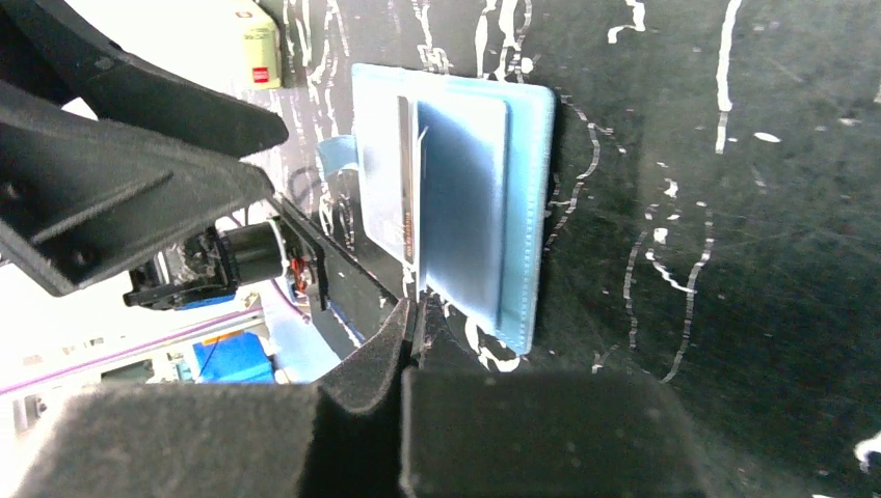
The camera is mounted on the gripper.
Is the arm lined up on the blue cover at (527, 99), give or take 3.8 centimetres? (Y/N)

N

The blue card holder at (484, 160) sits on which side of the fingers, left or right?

right

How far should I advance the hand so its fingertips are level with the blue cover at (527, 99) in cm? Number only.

5.4

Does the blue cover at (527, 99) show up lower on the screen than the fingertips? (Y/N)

N

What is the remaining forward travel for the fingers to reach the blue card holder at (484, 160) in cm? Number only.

5.5

